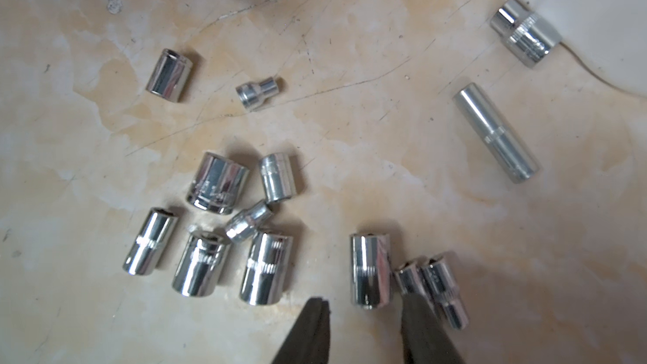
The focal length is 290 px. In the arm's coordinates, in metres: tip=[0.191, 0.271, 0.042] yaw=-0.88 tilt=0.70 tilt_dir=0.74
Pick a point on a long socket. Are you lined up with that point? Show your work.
Long socket: pixel (496, 132)
Where the gripper would land, going straight down: (364, 303)
Gap right in the image: about 0.062 m
Gap up in the image: about 0.070 m
Image right, in the arm's axes = (cos(yaw), sin(yaw)) = (cos(-0.88), sin(-0.88)) = (0.637, -0.771)
Image up, in the arm's axes = (-sin(yaw), cos(yaw)) = (0.771, 0.637)
Move = gap right * image right + gap up * image up = 0.062 * (0.637, -0.771) + 0.070 * (0.771, 0.637) = (0.093, -0.003) m
Target = tip + move = (0.191, 0.271) + (0.093, -0.003) = (0.284, 0.268) m
Length of the move = sqrt(0.093^2 + (-0.003)^2) = 0.093 m
Lined up (within 0.02 m)? 0.093 >= 0.02, so no
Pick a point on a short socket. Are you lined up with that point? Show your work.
Short socket: pixel (524, 32)
Where the gripper would land, going straight down: (364, 303)
Gap right in the image: about 0.071 m
Gap up in the image: about 0.108 m
Image right, in the arm's axes = (cos(yaw), sin(yaw)) = (cos(-0.88), sin(-0.88)) = (0.637, -0.771)
Image up, in the arm's axes = (-sin(yaw), cos(yaw)) = (0.771, 0.637)
Move = gap right * image right + gap up * image up = 0.071 * (0.637, -0.771) + 0.108 * (0.771, 0.637) = (0.128, 0.014) m
Target = tip + move = (0.191, 0.271) + (0.128, 0.014) = (0.319, 0.285) m
Length of the move = sqrt(0.128^2 + 0.014^2) = 0.129 m
Lined up (within 0.02 m)? 0.129 >= 0.02, so no
